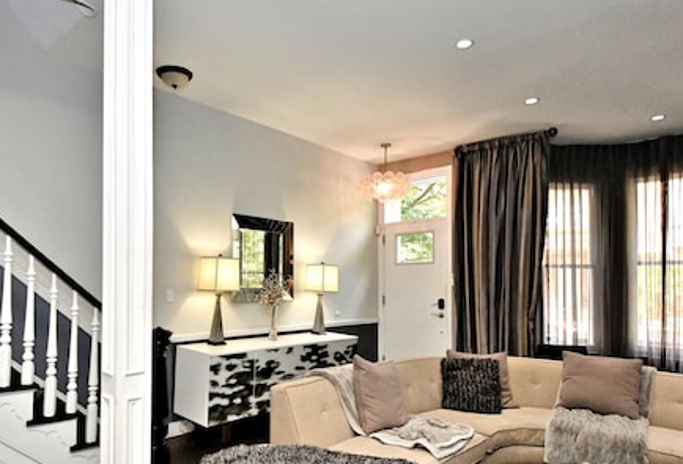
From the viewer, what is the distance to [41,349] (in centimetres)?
287

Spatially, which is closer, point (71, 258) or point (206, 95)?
point (71, 258)

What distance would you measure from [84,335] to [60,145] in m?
1.29

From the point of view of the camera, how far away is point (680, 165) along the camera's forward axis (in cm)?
462

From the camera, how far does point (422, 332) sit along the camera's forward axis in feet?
17.1

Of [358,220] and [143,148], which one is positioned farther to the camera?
[358,220]

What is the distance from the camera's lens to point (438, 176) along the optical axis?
17.7ft

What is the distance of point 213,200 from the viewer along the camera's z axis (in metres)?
3.99

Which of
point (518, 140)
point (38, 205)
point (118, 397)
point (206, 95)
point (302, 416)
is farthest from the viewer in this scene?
point (518, 140)

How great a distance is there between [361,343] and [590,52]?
3530mm

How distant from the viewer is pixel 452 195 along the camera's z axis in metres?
5.23

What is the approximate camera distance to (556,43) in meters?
3.04

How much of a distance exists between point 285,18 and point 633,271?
407cm

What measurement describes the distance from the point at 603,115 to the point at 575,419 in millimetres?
2679

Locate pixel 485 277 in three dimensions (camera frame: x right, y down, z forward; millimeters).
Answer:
(1466, 485, 4841)

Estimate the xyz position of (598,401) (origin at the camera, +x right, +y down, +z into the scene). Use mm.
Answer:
(1662, 1111, 3019)

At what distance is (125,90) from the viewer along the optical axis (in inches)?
67.8

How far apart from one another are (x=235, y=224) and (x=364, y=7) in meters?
2.18

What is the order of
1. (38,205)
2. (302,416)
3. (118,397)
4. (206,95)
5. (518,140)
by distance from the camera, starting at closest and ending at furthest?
(118,397) → (302,416) → (38,205) → (206,95) → (518,140)

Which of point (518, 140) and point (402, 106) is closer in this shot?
point (402, 106)

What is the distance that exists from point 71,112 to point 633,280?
510 cm

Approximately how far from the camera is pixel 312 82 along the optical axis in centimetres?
353

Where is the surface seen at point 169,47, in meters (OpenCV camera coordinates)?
(-1.08, -1.14, 2.98)
